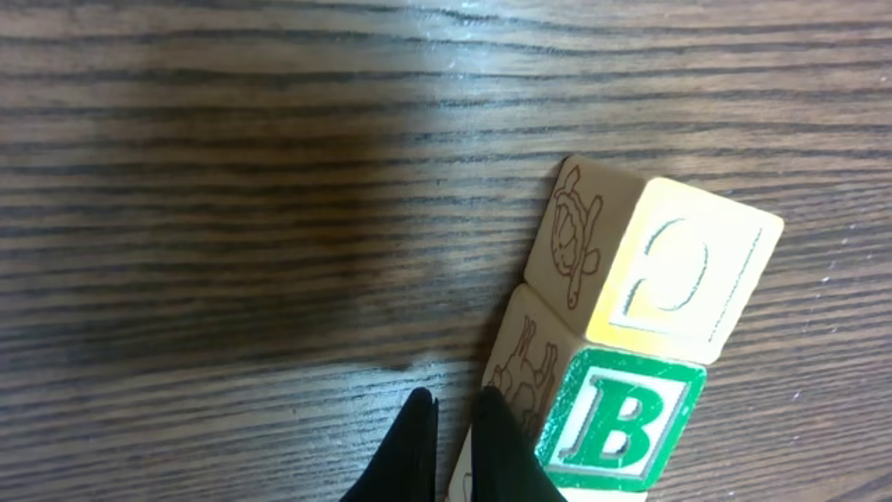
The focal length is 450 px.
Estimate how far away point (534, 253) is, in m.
0.101
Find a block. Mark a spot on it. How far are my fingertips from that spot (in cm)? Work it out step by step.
Where the fingertips would meet: pixel (443, 412), depth ≈ 9.5 cm
Block: pixel (648, 257), depth ≈ 7.5 cm
Ahead = object depth - fingertip depth = 7.5 - 9.5 = -2.0 cm
Right of the fingertips ≈ 3.4 cm
Down from the fingertips ≈ -3.3 cm
Distance = √(ahead² + right² + down²) = √((-2.0)² + 3.4² + (-3.3)²) = 5.1 cm
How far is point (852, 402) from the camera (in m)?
0.140
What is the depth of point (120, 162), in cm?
8.2
